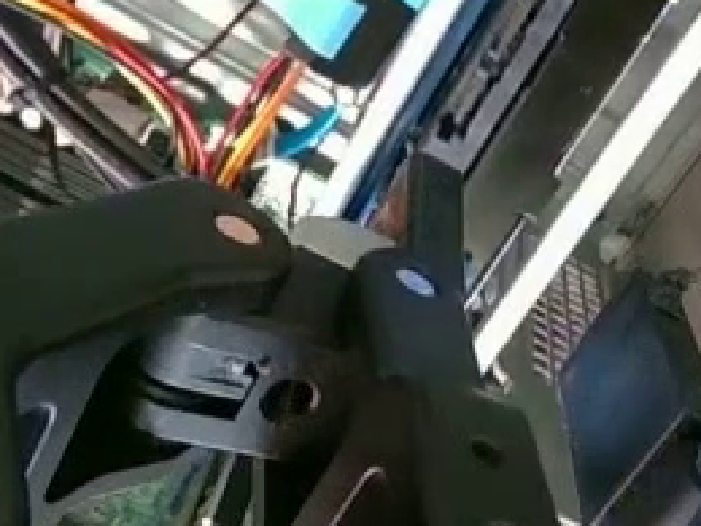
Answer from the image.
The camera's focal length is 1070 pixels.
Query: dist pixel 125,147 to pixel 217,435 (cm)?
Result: roughly 18.3 centimeters
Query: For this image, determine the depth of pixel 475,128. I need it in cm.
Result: roughly 18.6 centimeters
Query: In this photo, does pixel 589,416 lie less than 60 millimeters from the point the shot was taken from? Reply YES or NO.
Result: NO
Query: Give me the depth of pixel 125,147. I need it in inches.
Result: roughly 11.0 inches
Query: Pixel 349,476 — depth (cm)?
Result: roughly 9.9 centimeters
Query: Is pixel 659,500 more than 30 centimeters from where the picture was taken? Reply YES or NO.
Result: NO
